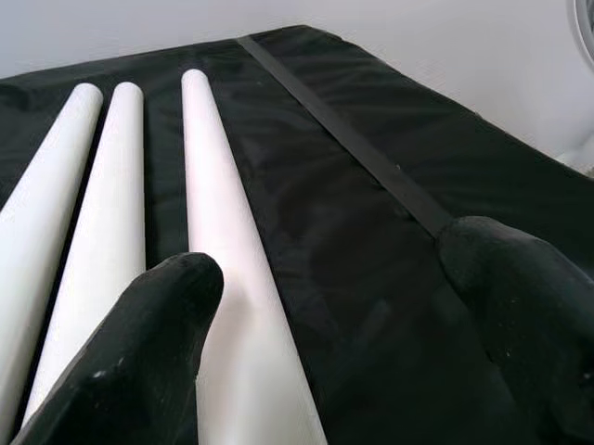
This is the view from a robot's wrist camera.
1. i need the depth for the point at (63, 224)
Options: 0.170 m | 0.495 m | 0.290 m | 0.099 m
0.170 m
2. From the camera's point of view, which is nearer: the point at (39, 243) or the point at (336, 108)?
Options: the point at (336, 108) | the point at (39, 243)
the point at (39, 243)
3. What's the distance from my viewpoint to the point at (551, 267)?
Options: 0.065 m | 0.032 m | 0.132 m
0.065 m
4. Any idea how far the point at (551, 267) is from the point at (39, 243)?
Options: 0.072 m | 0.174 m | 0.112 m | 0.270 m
0.174 m
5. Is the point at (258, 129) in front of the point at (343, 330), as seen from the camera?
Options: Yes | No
No
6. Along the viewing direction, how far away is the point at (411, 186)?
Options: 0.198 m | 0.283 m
0.198 m
